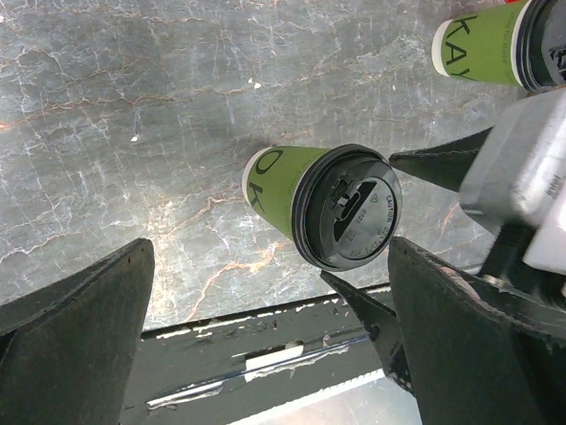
Tell me if the black lid near (550, 56) is further right than the fingers. Yes.
right of the claw: the cup near (322, 192)? Yes.
What depth would a depth sensor at the camera report for the cup near (322, 192)? In millimetres, please. Reply in plain English. The camera depth at the cup near (322, 192) is 263 mm.
Let me know the depth of the black lid near (550, 56). In millimetres, please. Reply in plain English. Along the camera's viewing axis, the black lid near (550, 56) is 355 mm out.
